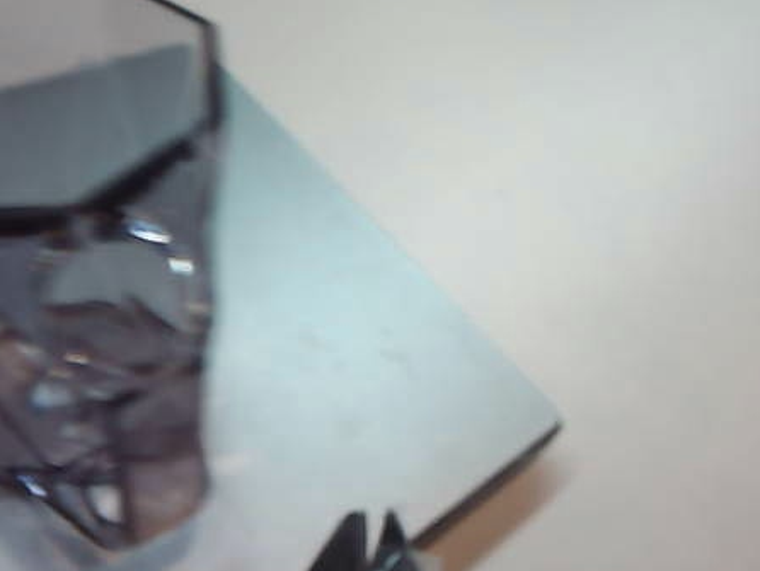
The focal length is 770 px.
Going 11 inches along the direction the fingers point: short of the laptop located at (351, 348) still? Nope
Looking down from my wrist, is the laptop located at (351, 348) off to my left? Yep
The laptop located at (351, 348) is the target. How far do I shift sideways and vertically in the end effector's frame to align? Left: 0.9 inches and down: 2.7 inches
